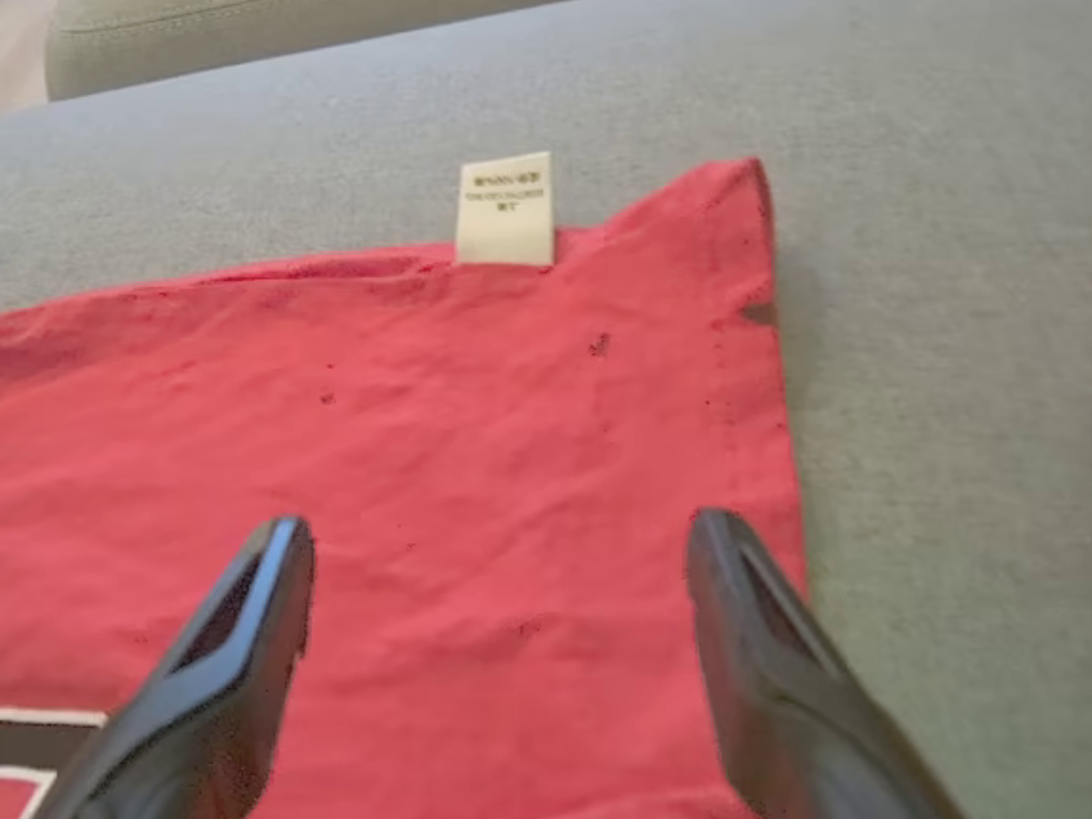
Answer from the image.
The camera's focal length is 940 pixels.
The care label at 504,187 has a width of 0.026m.
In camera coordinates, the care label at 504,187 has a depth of 0.258m.
